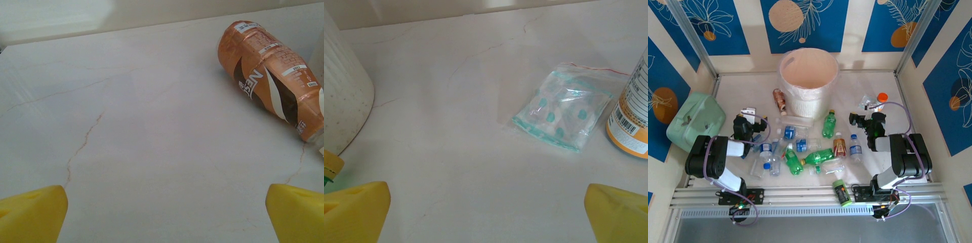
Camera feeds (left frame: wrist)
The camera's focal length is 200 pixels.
The Euclidean distance from the gripper fingertips to the brown-labelled plastic bottle at <273, 71> is 15.0 centimetres.
